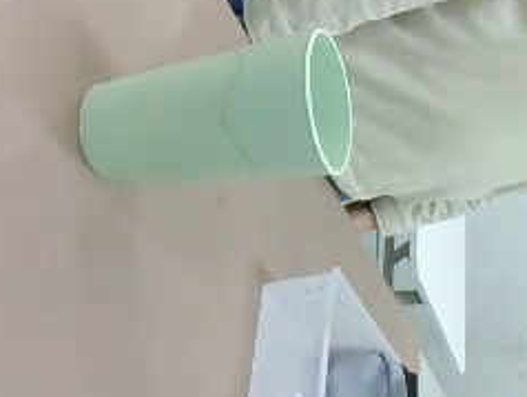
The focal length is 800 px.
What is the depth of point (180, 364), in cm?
59.9
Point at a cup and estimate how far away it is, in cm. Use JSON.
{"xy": [211, 120], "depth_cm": 45.6}
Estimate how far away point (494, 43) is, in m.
0.83
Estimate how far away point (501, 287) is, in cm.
337.6
